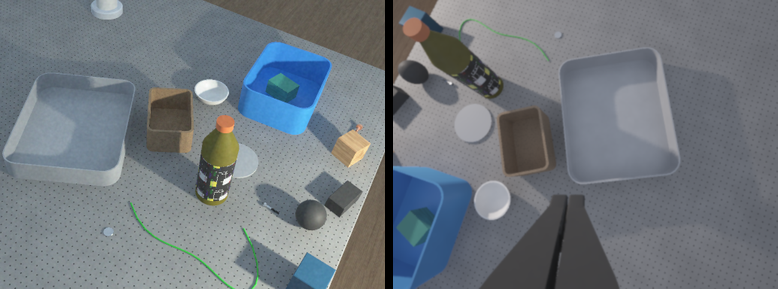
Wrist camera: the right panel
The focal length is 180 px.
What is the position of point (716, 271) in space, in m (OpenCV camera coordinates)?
(0.260, 0.251, 0.361)

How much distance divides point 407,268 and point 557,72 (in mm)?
558

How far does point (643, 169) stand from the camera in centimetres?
39.8

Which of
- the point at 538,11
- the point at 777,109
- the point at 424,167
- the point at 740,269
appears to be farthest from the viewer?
the point at 538,11

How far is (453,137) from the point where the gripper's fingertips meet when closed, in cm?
46.4

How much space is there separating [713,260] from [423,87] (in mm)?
793

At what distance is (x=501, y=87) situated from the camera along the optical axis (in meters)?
0.453

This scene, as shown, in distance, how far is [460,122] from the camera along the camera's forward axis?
17.84 inches

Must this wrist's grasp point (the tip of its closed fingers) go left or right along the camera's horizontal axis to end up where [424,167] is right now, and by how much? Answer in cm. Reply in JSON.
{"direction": "left", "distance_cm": 37.6}

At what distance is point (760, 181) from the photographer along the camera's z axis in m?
0.377

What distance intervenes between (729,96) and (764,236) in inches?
11.60

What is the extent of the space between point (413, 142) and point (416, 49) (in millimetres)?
260

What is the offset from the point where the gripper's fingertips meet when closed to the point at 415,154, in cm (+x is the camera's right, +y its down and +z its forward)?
(-41.5, -1.2, 33.7)

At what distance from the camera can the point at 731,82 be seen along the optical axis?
1.346 ft

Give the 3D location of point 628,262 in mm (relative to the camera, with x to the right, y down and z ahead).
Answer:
(88, 245, 378)

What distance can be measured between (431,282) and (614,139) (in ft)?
1.707

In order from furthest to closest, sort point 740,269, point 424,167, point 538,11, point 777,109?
1. point 538,11
2. point 424,167
3. point 777,109
4. point 740,269

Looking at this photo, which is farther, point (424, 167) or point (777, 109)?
point (424, 167)

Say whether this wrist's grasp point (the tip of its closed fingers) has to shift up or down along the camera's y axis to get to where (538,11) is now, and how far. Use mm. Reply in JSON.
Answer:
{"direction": "up", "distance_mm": 388}

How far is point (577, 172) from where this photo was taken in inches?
16.16

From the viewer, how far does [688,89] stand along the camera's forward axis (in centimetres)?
41.7

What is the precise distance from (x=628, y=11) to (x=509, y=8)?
318mm

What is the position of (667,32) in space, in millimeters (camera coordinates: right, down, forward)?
(199, -272, 441)

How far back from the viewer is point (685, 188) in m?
0.388

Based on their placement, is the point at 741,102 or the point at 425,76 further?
the point at 425,76

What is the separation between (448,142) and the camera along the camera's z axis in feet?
1.486

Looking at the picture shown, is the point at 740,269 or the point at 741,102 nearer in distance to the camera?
the point at 740,269
